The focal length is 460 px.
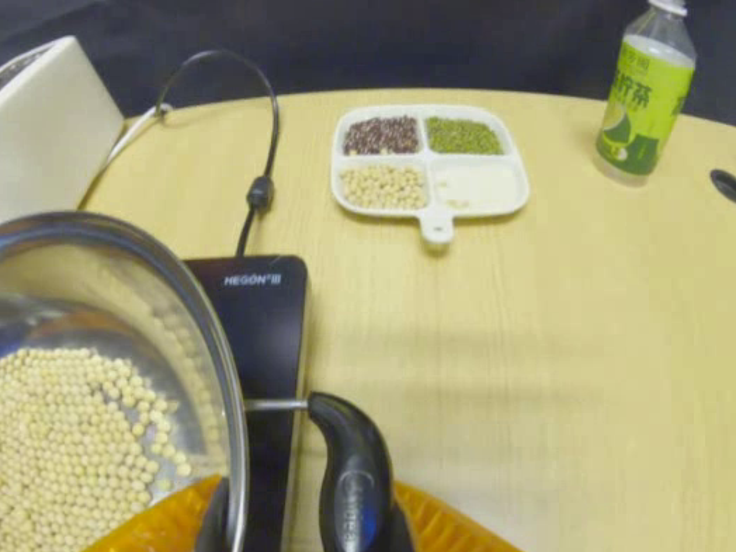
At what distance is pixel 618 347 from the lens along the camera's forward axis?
0.886ft

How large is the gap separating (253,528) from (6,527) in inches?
5.46

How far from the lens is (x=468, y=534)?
0.10 meters

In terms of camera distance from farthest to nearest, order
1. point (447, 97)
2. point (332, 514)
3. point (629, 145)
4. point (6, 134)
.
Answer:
1. point (447, 97)
2. point (629, 145)
3. point (6, 134)
4. point (332, 514)

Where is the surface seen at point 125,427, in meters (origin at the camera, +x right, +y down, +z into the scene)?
(-0.116, 0.083, 0.182)

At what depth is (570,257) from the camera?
1.045 feet

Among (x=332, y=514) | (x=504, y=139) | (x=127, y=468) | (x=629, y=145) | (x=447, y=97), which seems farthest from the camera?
(x=447, y=97)

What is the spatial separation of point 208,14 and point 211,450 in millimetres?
578

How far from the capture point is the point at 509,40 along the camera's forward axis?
0.51m

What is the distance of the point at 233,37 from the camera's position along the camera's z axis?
1.637 feet

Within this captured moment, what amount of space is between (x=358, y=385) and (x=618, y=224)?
0.26m

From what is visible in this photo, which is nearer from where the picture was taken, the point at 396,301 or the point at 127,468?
the point at 127,468

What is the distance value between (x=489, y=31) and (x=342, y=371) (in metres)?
0.53

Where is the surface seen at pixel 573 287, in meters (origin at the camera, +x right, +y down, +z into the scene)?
(0.150, 0.006, 0.302)

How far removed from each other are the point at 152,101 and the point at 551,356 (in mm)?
621

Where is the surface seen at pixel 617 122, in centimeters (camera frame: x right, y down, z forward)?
(22.3, -15.3, 32.9)

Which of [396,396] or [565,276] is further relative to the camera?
[565,276]

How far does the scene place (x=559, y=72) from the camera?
1.783ft

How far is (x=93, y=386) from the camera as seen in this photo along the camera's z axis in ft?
0.64

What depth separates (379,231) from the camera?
34.6 centimetres

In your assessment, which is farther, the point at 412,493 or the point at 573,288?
the point at 573,288

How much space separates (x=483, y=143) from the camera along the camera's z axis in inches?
15.10

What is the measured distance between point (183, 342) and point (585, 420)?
0.770 feet
